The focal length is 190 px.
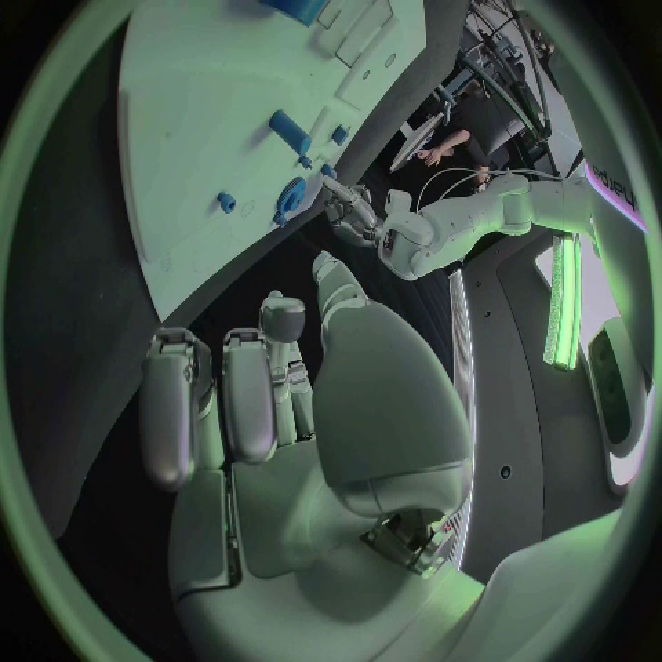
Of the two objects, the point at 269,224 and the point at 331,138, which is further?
the point at 269,224

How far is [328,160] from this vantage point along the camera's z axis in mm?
298

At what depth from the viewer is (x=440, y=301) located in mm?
1851

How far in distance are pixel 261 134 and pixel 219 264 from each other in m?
0.169

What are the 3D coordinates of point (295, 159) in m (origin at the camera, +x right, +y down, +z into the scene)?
(-0.041, -0.186, 0.209)

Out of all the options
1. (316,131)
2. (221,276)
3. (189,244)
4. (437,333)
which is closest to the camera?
(189,244)

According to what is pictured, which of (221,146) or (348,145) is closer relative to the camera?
(221,146)

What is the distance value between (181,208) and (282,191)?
18.2 centimetres

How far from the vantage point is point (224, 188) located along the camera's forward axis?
0.129 meters

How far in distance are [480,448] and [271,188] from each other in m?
1.626

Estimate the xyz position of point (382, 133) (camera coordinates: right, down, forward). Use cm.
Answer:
(16.1, -45.0, 40.0)

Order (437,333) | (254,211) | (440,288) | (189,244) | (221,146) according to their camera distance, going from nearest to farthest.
(221,146) → (189,244) → (254,211) → (437,333) → (440,288)

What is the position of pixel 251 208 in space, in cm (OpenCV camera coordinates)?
(-9.8, -12.9, 21.4)

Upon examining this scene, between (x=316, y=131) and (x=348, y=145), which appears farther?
(x=348, y=145)

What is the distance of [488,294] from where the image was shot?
5.396 feet

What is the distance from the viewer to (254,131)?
0.108m

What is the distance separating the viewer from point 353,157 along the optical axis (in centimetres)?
40.0

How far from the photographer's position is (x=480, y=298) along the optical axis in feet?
5.659

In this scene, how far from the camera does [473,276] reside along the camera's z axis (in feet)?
6.642

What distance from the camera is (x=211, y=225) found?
0.165 metres

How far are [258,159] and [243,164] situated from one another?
0.020m

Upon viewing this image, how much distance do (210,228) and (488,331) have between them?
2144 millimetres

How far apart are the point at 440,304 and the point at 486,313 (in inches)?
20.96
